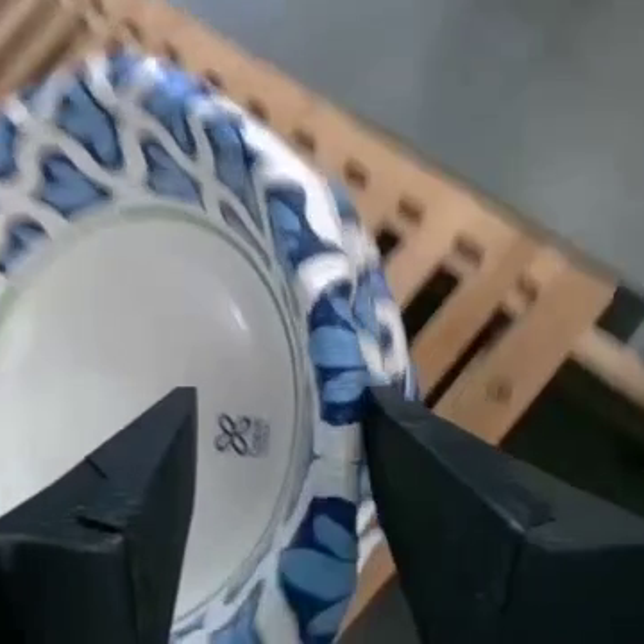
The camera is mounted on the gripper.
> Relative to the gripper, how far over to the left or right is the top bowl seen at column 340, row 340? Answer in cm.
right 0.9
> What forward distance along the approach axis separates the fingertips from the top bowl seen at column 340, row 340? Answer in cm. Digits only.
1.0
